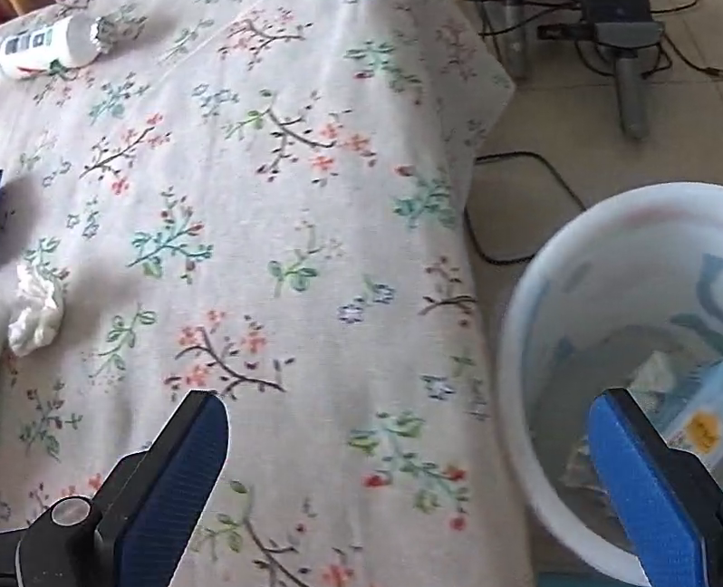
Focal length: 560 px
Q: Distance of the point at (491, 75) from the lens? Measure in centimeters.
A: Estimated at 46.3 cm.
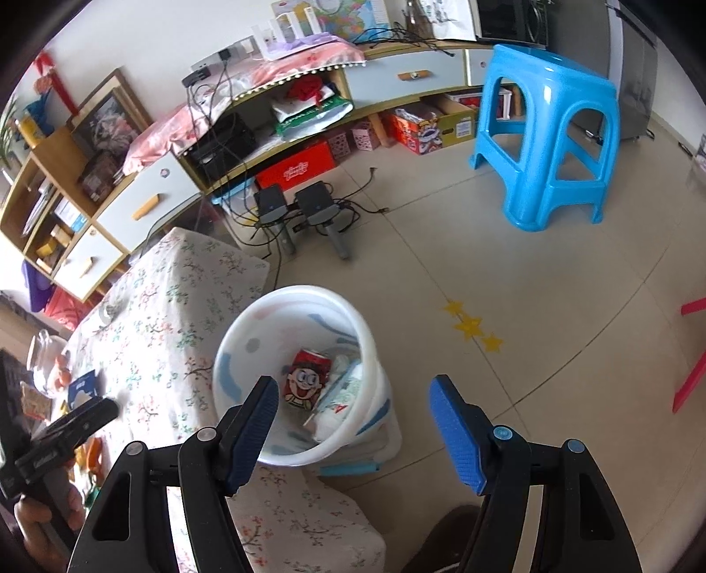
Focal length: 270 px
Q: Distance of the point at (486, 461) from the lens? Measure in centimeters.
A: Estimated at 6.2 cm.
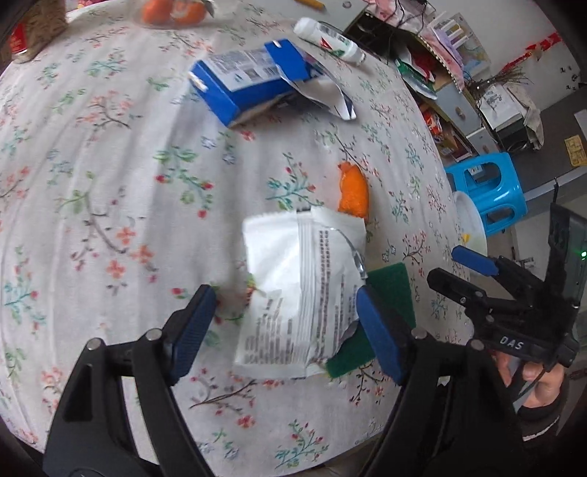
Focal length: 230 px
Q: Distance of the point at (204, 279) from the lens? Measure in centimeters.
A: Estimated at 12.0 cm.
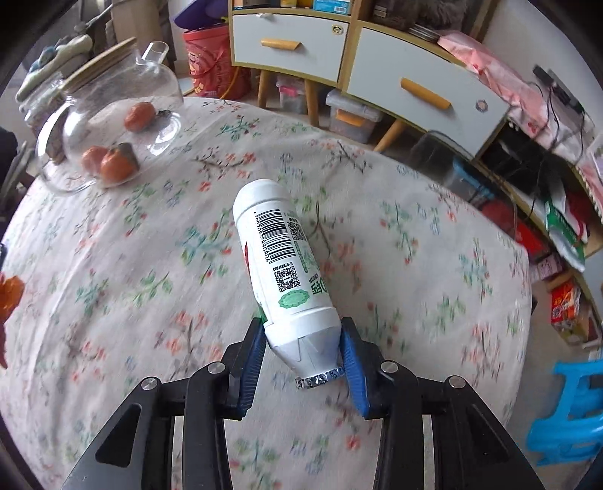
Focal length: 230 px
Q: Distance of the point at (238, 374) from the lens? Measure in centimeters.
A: Estimated at 7.4 cm.
